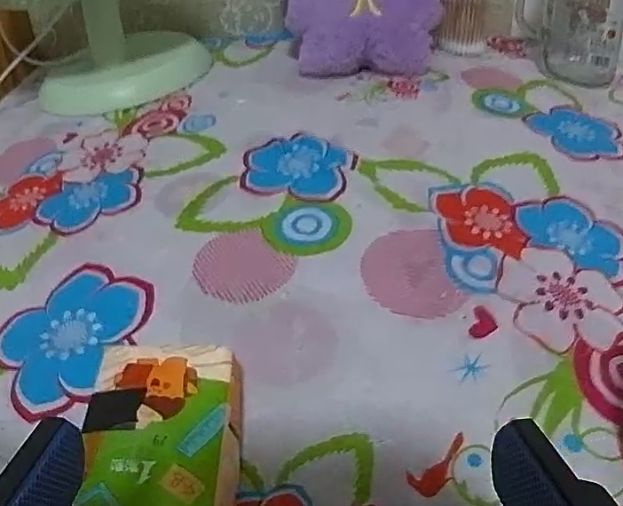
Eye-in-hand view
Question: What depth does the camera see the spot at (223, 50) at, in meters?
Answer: About 0.544 meters from the camera.

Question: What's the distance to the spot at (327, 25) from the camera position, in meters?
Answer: Around 0.443 meters.

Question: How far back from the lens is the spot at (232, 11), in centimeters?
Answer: It's 56.8 centimeters away.

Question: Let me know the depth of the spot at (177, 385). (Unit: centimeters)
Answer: The camera is 19.0 centimeters from the spot at (177, 385).

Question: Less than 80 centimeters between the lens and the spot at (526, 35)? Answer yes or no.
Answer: Yes

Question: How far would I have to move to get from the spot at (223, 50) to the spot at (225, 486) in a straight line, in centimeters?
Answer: Best guess: 47.8 centimeters.

